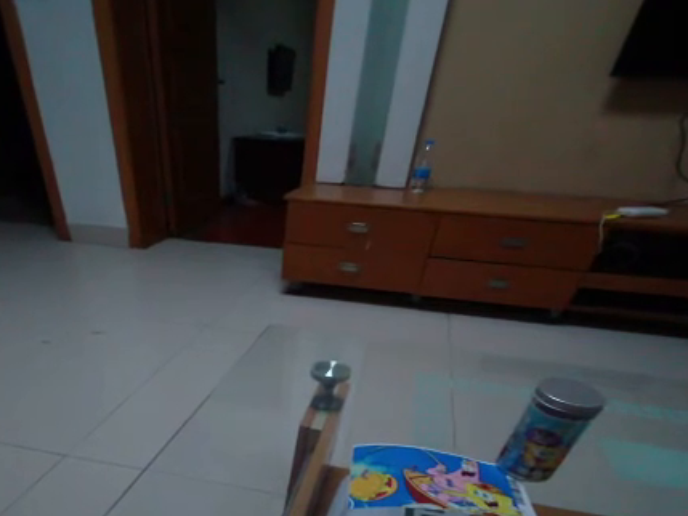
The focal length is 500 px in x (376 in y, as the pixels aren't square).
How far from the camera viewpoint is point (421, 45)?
1906 millimetres

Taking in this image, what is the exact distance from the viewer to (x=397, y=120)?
1.98 m

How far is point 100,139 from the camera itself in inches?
87.07

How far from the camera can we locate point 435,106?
6.434ft

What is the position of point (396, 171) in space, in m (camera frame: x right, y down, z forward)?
(0.177, -0.385, 2.068)

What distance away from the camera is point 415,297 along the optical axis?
1.86 metres

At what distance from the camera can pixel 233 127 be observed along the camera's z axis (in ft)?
10.12

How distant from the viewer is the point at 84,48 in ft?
6.82

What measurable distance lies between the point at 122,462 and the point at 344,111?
1.66 meters

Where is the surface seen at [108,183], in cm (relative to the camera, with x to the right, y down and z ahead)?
(-102.3, -41.7, 228.5)

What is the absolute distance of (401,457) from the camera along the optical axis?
0.43 metres

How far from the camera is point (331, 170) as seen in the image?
206.7 cm

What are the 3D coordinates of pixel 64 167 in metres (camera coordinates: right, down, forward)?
(-1.198, -0.504, 2.253)
